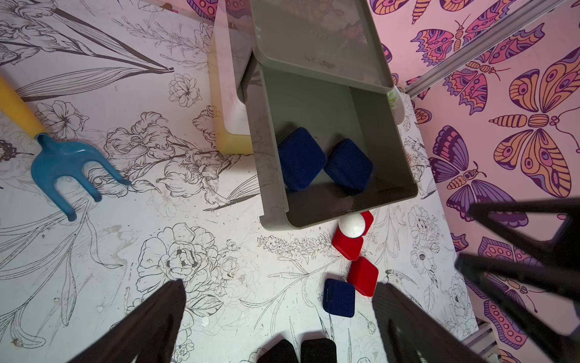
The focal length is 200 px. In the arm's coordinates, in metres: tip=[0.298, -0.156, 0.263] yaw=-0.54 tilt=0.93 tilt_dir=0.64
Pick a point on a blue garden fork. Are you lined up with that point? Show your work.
Blue garden fork: at (61, 159)
Where the gripper would land, going straight down: (205, 271)
Offset right in the image ≈ -0.196 m
Offset up in the image ≈ 0.129 m
Image right, in the arm's axes = (cos(yaw), sin(yaw)) = (cos(-0.54), sin(-0.54)) = (0.858, -0.514)
Image up, in the arm's axes = (-sin(yaw), cos(yaw)) = (0.514, 0.858)
Move = offset right * image right + offset up * image up = -0.196 * (0.858, -0.514) + 0.129 * (0.514, 0.858) = (-0.102, 0.211) m
Target = tip + move = (0.298, -0.156) + (-0.102, 0.211) = (0.196, 0.055) m
Length of the move = sqrt((-0.102)^2 + 0.211^2) = 0.234 m
Lined up (within 0.02 m)? 0.234 >= 0.02, so no
